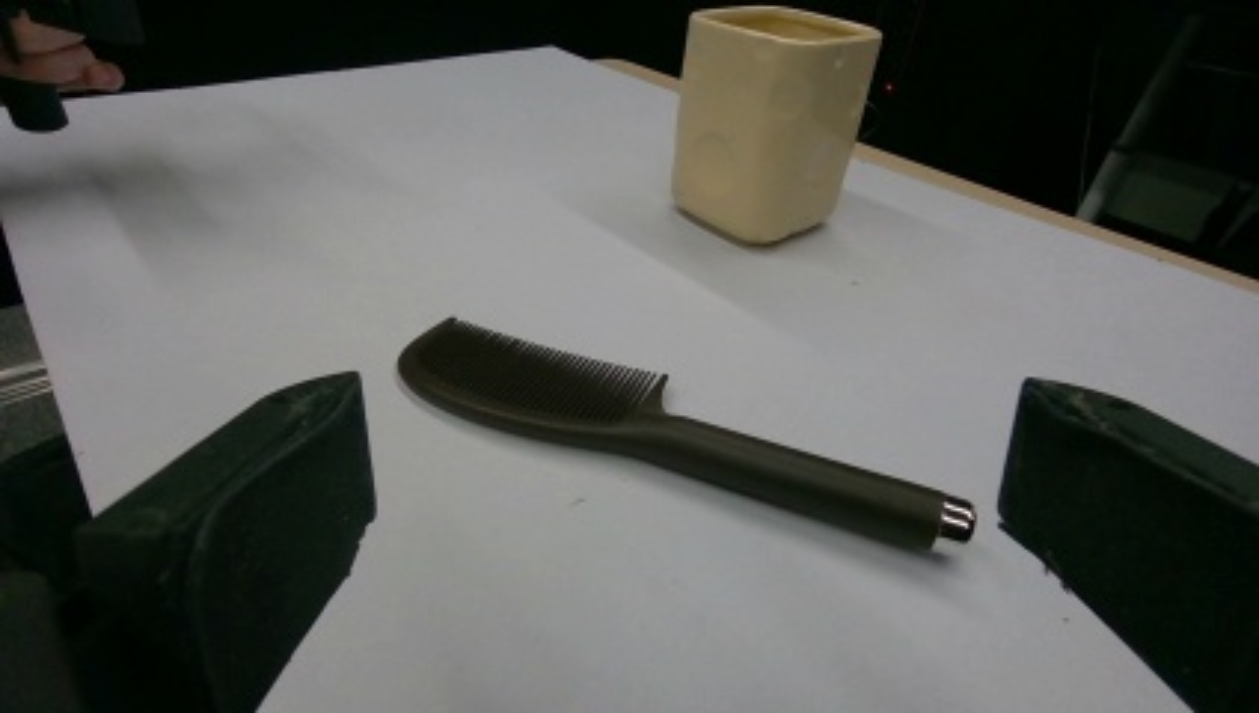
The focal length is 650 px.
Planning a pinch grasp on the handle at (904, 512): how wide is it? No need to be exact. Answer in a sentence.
To fit around the handle at (904, 512), the fingers should spread 2 cm.

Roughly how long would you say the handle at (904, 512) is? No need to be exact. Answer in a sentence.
In real life, the handle at (904, 512) is about 11 cm long.

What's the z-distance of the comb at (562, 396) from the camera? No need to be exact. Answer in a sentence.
The distance from the camera to the comb at (562, 396) is 24 cm.

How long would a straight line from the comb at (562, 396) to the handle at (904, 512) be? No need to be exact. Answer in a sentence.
The direct distance between the comb at (562, 396) and the handle at (904, 512) works out to 12 cm.

